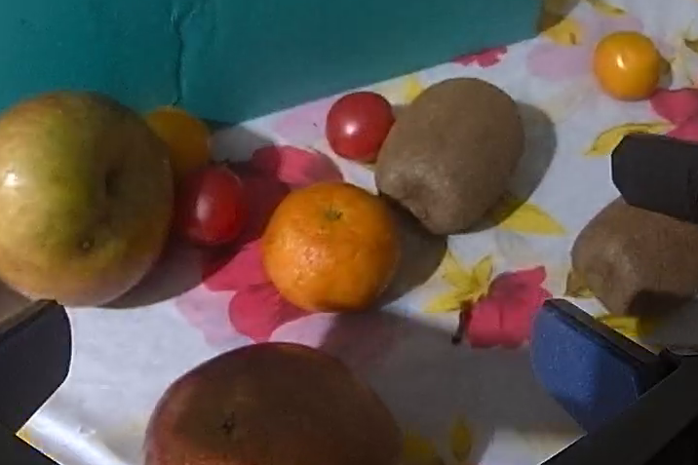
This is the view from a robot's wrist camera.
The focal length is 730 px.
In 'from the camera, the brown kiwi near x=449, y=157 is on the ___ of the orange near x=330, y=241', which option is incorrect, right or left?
left
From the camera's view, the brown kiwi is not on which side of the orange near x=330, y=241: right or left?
left
